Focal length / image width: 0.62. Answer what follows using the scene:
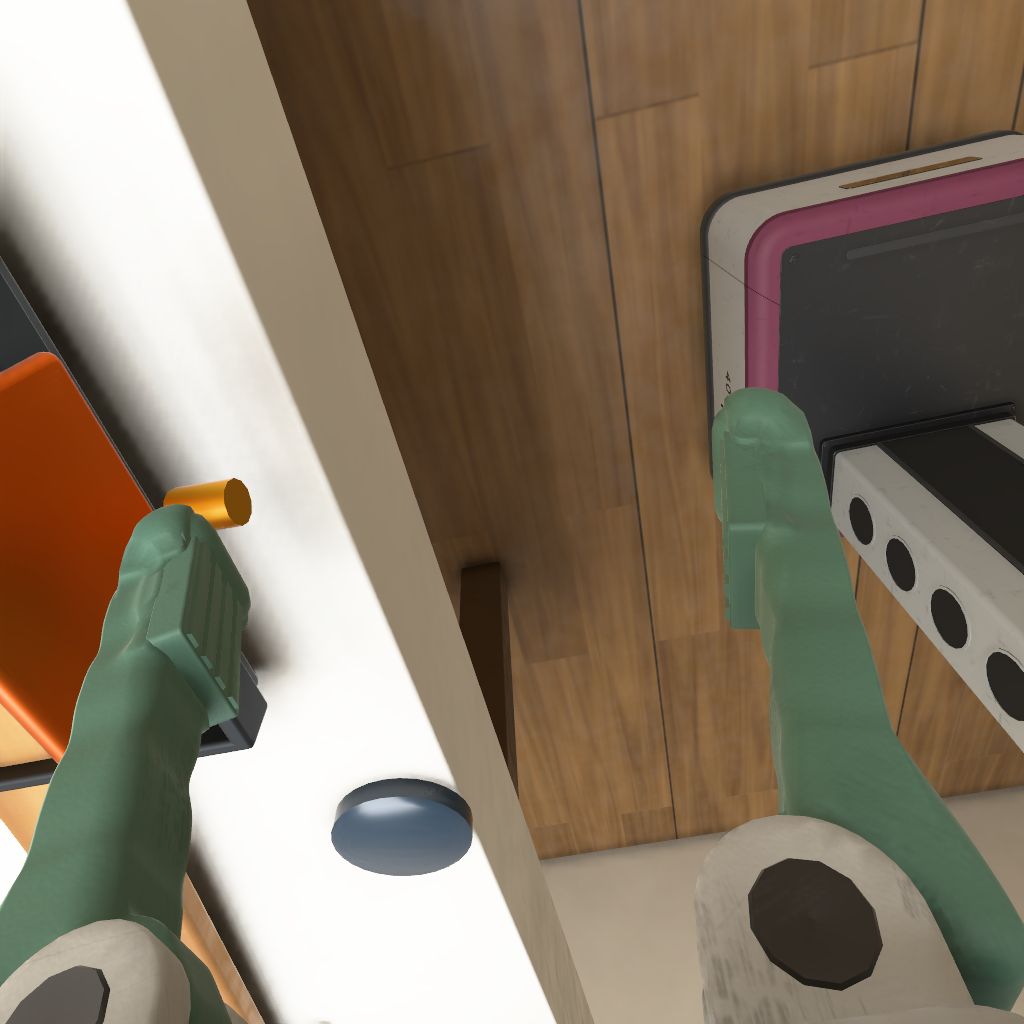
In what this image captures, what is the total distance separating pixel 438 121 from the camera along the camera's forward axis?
781 mm

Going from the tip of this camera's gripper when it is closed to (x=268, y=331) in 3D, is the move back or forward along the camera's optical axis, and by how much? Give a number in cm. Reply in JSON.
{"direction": "forward", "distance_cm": 4.2}

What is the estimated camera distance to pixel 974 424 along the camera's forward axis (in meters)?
0.74

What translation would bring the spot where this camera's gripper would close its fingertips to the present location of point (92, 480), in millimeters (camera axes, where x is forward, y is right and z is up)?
(4, -81, 5)

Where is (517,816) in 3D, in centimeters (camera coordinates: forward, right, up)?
(44.2, 0.4, -20.9)

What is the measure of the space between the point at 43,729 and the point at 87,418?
64mm

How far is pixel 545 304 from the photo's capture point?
906 mm

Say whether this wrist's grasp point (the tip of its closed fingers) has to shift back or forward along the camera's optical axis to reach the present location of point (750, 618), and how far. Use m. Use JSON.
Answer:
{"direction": "back", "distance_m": 0.032}

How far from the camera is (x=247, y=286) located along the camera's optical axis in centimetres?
17.0

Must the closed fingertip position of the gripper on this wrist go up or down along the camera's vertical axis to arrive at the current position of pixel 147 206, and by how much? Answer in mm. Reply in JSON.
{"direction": "up", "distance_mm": 73}

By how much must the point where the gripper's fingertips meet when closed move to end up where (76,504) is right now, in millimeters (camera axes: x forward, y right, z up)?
(-1, -81, 0)

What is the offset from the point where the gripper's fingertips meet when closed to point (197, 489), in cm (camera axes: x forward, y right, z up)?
(2.1, -6.7, 0.4)

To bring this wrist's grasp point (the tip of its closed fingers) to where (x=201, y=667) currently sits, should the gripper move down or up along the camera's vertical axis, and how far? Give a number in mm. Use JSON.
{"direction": "down", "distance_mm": 27}

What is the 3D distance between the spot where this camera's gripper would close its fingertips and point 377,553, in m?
0.11

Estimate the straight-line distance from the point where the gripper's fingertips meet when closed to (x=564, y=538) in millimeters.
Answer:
998

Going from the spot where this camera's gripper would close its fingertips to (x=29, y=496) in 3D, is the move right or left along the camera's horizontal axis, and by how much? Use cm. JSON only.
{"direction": "left", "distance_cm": 8.3}

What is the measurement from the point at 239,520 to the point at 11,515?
47mm

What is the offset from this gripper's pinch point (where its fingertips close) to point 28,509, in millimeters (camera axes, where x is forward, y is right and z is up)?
(-13, -83, -1)

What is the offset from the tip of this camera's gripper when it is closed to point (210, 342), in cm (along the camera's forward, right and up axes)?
(4.1, -7.3, 4.5)
